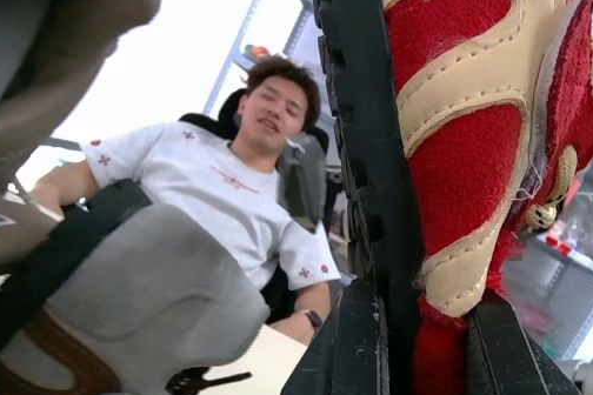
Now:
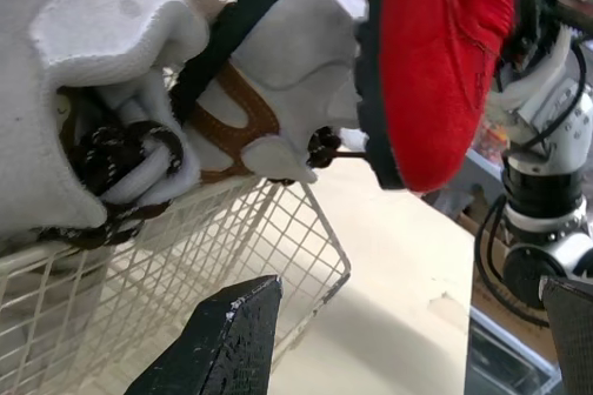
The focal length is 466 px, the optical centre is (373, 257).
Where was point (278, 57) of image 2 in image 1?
[113, 300]
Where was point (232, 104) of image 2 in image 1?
[49, 360]
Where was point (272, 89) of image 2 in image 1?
[106, 340]
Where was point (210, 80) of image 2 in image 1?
[15, 332]
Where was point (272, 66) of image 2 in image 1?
[105, 312]
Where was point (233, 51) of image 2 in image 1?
[49, 296]
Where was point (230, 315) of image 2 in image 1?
on the gripper
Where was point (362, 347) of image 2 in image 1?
out of view
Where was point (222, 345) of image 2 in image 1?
on the gripper
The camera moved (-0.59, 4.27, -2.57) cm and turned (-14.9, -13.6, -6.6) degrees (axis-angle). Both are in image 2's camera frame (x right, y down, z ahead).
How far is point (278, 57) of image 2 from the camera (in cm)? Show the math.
In image 1: (113, 300)
Lens distortion: small
Without the rotation = (113, 300) rotated by (14.9, 13.6, 6.6) degrees = (244, 157)
Disparity in y = 157 - 57 = 100 px
Pixels from centre = 157 - 257 = -100 px
Depth = (focal length · move down - pixels from centre · move ahead) / disparity = (466 · 4.27 - (-100) · (-2.57)) / 100 = (1989.82 - 257) / 100 = 1732.82 / 100 = 17.3 cm
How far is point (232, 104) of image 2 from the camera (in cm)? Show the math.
In image 1: (49, 360)
Lens distortion: too large to triangulate
Depth by eye ≈ 17.7 cm
